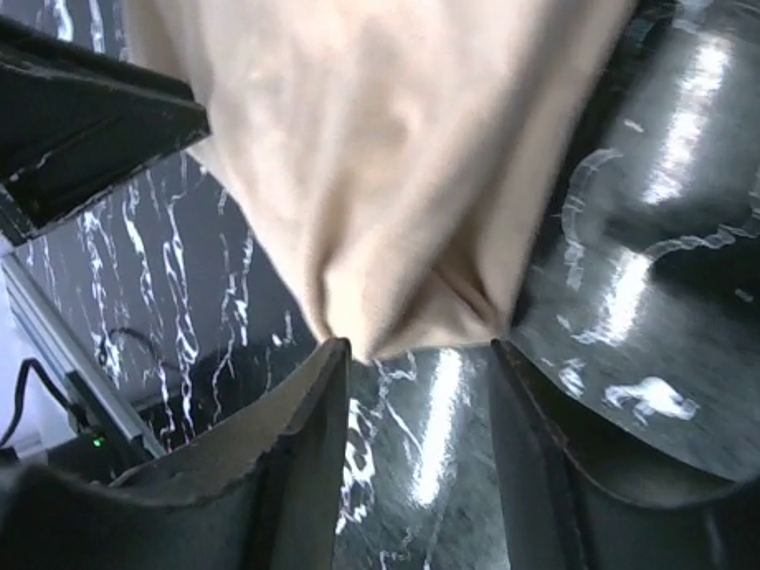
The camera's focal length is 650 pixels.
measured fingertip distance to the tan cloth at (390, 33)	4 inches
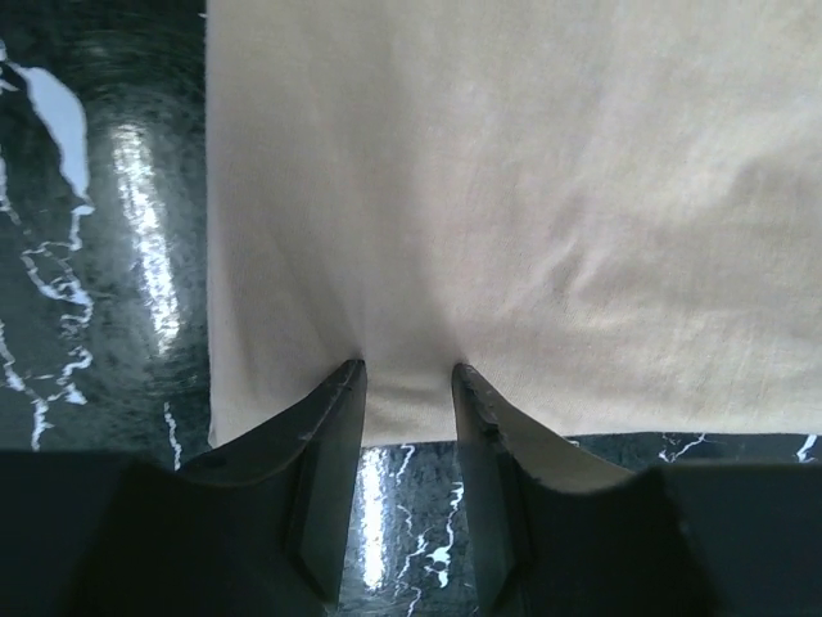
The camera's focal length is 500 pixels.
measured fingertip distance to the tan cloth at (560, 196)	3 inches
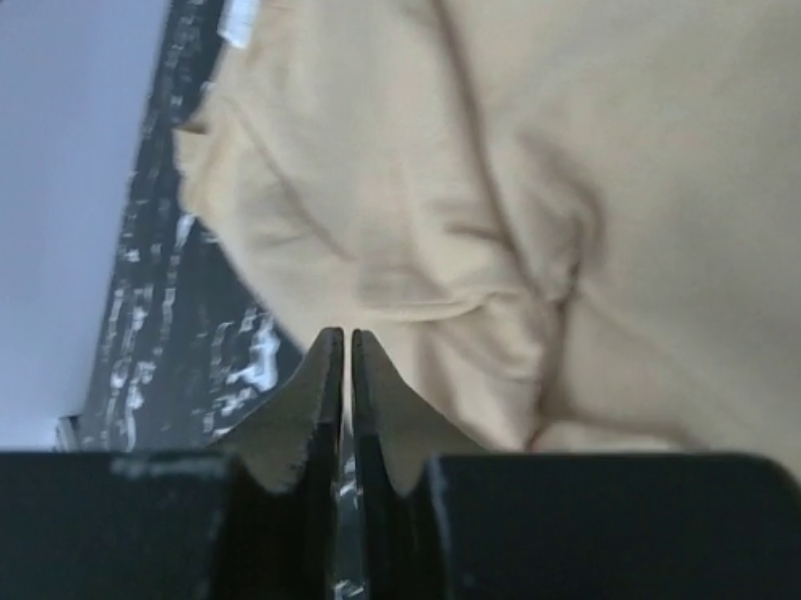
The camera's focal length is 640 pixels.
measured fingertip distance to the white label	10 inches
